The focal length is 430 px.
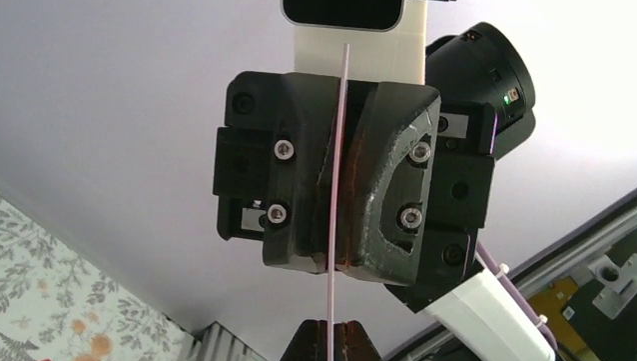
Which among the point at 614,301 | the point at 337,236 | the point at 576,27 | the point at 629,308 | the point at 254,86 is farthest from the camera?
the point at 614,301

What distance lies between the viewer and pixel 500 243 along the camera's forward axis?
2.361ft

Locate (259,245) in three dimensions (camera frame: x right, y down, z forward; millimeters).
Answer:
(-96, 106, 706)

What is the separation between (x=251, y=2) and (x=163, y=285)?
464 mm

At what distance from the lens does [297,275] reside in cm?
73.1

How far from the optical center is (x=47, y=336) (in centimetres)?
51.5

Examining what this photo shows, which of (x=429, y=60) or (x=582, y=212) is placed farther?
(x=582, y=212)

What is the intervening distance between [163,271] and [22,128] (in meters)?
0.296

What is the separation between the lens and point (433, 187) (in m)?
0.155

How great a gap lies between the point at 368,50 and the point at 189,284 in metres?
0.663

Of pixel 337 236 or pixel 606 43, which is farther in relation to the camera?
pixel 606 43

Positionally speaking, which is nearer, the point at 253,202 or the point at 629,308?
the point at 253,202

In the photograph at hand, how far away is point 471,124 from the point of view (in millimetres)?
158

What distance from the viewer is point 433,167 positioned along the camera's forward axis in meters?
0.155

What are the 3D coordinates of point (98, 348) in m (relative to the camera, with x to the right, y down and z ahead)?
(-0.285, 0.218, 0.557)

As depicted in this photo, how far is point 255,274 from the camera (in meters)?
0.728

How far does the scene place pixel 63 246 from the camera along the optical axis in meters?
0.620

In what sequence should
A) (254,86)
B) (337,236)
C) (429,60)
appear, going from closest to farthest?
(337,236) < (254,86) < (429,60)

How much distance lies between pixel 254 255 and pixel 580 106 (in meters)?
0.550

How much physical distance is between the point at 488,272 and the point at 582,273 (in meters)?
0.544

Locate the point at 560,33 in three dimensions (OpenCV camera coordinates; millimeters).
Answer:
(331, -201, 584)

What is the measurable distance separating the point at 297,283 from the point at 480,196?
61.6 cm

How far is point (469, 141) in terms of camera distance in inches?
6.23
